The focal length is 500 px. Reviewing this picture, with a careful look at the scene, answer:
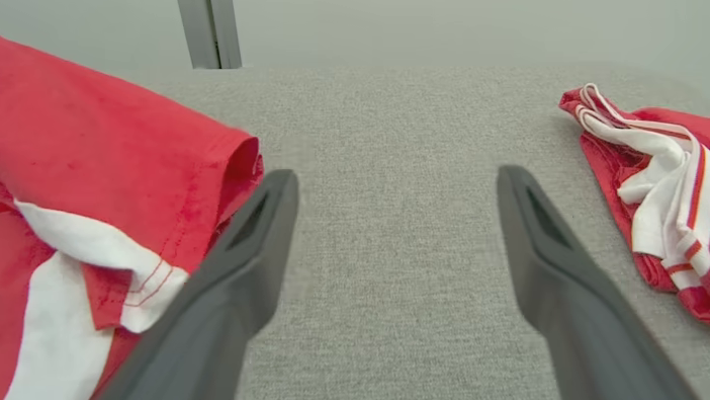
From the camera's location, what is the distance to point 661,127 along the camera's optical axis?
26.6cm

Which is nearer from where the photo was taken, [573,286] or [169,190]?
[573,286]

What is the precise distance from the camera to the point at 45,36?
0.730 meters

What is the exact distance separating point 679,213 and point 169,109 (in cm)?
26.4

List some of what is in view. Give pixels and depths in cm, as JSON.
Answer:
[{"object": "garment", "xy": [64, 164], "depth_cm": 22.3}]

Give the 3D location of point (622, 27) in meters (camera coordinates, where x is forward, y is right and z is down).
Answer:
(0.723, 0.409, -0.261)

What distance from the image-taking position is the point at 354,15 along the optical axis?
71.2 cm

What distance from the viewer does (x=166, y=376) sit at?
69 millimetres

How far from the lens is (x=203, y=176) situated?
9.39 inches

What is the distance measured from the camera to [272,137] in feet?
1.120

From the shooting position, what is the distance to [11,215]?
247 mm

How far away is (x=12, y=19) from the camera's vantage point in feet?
2.344

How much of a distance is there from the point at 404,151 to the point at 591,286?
0.840 ft

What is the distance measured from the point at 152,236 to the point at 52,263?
4.2 cm

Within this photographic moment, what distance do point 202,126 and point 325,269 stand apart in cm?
9.6

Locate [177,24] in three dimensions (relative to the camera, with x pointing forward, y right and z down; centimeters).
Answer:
(72.1, -26.0, -25.6)

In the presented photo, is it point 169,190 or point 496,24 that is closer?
point 169,190

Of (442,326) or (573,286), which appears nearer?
(573,286)
